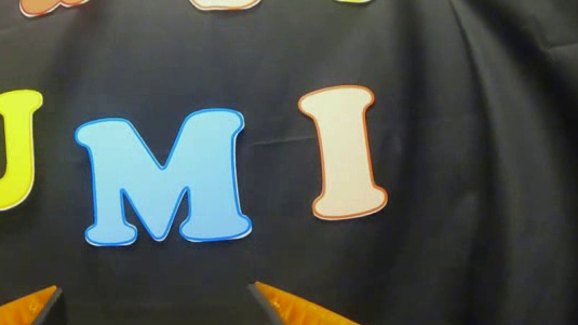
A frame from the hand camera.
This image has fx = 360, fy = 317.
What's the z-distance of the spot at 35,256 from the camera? approx. 58 centimetres
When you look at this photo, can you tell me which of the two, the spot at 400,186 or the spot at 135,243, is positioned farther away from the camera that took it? the spot at 400,186
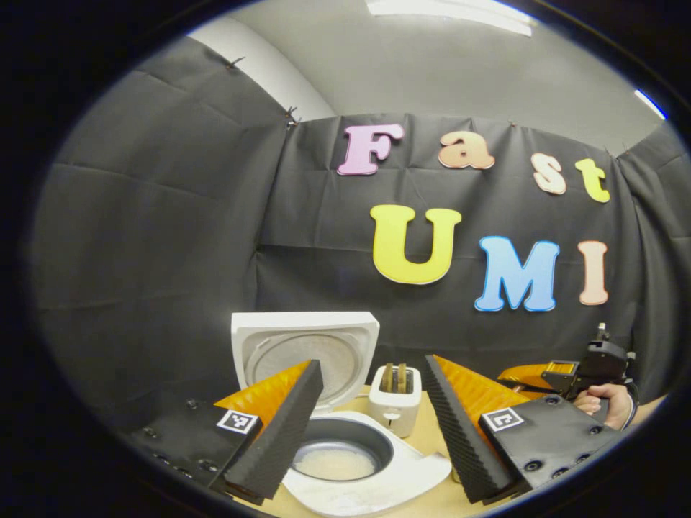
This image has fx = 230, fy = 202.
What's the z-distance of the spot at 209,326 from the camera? approx. 73 centimetres
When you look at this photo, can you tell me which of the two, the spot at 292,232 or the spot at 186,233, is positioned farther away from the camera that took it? the spot at 292,232
